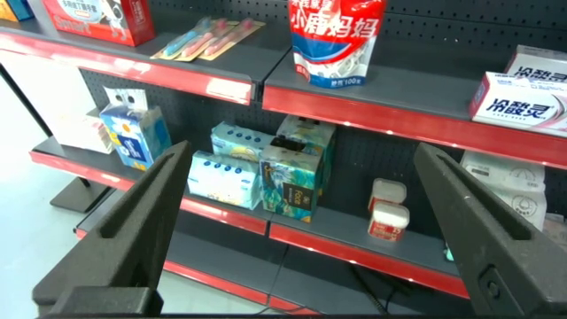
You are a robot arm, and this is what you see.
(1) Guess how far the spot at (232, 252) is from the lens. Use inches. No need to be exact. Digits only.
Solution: 49
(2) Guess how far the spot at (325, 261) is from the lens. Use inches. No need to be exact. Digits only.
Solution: 46
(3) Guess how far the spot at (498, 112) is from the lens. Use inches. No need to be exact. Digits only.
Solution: 16
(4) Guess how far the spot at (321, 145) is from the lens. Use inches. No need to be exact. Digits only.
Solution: 29
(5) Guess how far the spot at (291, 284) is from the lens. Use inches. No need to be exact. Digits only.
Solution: 44
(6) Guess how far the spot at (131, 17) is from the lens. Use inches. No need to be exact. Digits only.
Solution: 23
